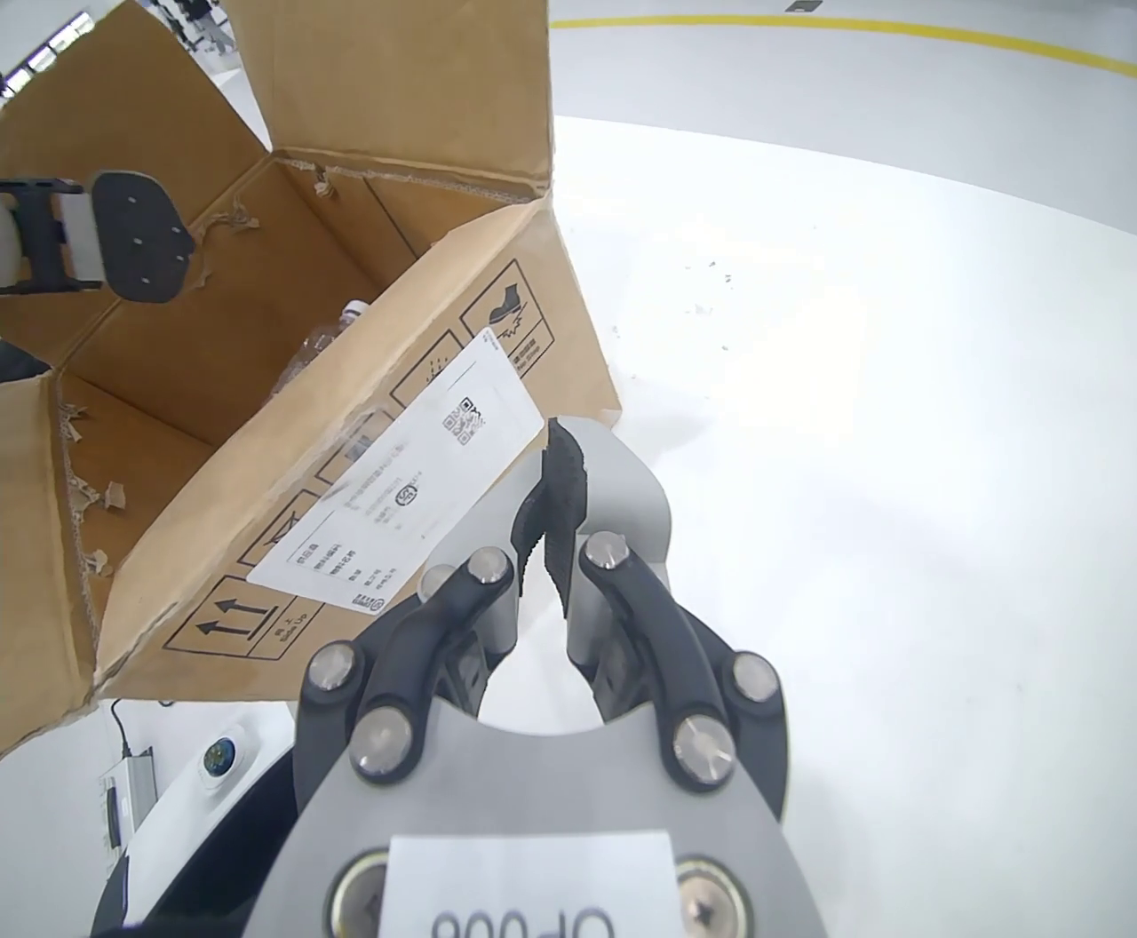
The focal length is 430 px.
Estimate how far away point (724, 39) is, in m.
1.584
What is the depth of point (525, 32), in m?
0.126
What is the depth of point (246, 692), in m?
0.174
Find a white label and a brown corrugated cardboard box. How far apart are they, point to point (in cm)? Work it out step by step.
White label: at (377, 526), depth ≈ 17.6 cm
Brown corrugated cardboard box: at (128, 581), depth ≈ 16.1 cm
Difference in the image plane ≈ 9.8 cm
Depth difference = 17.6 - 16.1 = 1.5 cm
Distance = √(difference in the image plane² + depth difference²) = √(9.8² + 1.5²) = 9.9 cm
